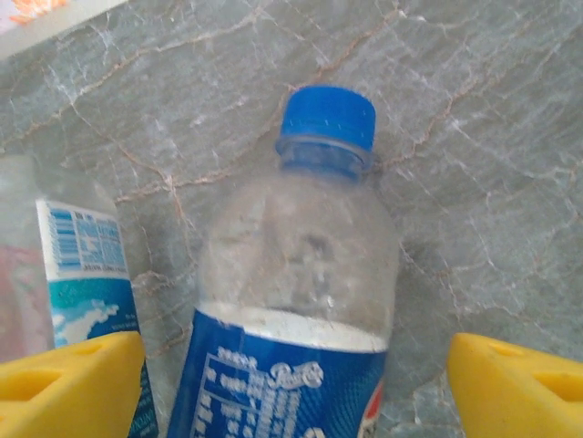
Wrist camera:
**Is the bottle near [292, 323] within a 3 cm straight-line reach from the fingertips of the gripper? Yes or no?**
Yes.

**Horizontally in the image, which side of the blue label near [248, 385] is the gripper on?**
Right.

